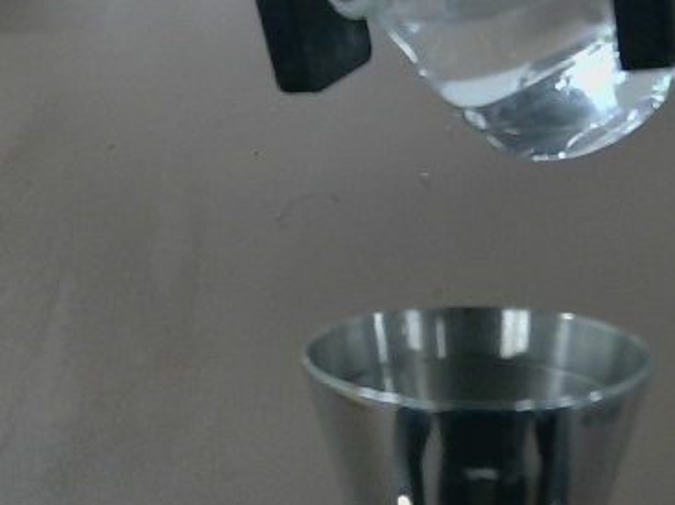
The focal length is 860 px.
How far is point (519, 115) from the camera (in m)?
0.158
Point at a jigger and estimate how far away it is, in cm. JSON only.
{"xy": [478, 422], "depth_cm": 10.0}
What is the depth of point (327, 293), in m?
0.372
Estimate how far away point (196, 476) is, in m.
0.298
